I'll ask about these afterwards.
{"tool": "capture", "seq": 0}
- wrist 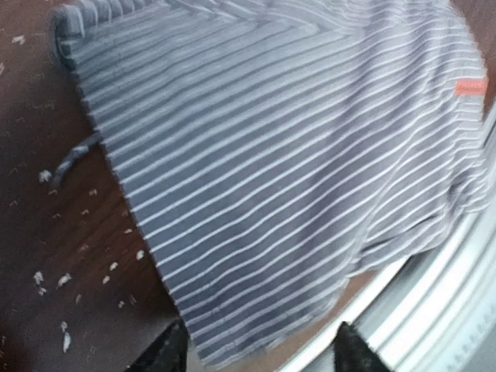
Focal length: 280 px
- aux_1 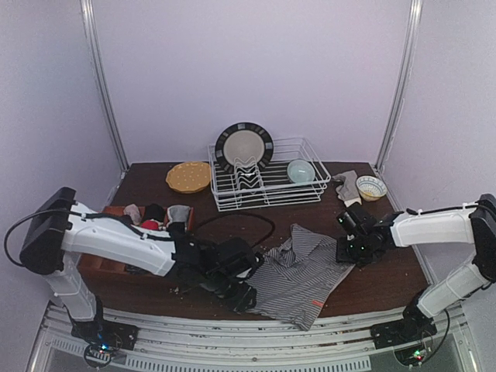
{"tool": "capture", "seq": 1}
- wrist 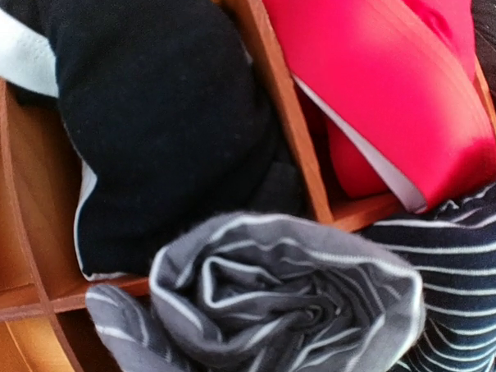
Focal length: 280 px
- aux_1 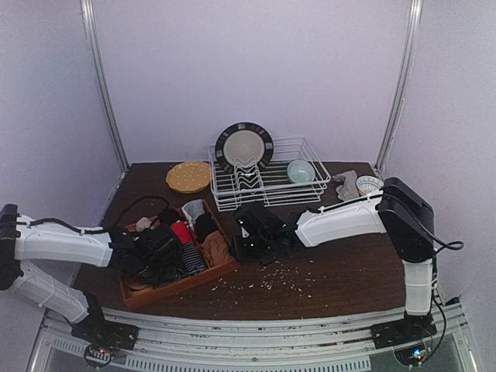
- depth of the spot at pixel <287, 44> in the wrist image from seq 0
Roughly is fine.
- 13 cm.
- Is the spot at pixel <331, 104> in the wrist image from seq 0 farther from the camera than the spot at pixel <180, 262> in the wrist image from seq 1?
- Yes.
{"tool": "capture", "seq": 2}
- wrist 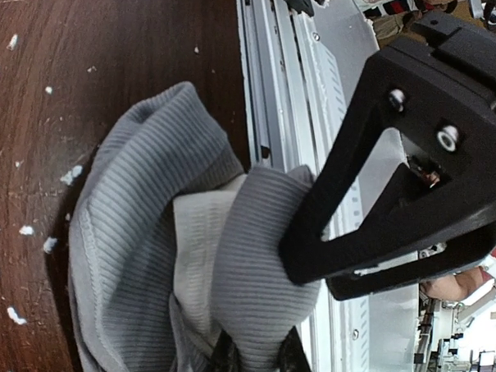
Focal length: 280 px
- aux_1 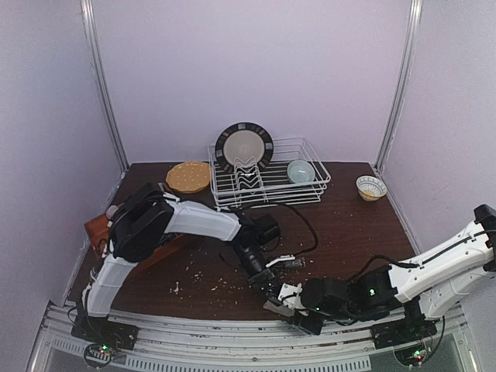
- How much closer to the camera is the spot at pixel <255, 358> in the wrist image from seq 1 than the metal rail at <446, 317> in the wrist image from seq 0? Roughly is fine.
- 9 cm.
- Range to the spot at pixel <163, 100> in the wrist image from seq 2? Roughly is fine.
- 9 cm.
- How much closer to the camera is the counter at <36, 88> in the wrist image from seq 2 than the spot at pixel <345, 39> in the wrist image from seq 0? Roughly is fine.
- 6 cm.
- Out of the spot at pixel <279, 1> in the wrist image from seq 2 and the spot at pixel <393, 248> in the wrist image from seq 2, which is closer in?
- The spot at pixel <393, 248> in the wrist image from seq 2.
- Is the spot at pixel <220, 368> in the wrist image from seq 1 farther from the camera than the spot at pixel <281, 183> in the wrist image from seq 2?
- No.
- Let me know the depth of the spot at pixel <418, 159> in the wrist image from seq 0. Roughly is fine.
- 14 cm.
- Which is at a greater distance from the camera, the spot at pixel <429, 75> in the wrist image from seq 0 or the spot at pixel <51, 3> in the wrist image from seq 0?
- The spot at pixel <429, 75> in the wrist image from seq 0.
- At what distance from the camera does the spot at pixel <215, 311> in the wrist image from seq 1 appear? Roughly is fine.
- 6 cm.
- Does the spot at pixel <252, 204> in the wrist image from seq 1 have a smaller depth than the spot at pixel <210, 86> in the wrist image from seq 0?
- Yes.
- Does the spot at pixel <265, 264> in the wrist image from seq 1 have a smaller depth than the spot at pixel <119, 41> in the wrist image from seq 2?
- Yes.
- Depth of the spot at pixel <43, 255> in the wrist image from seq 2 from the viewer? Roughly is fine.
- 6 cm.
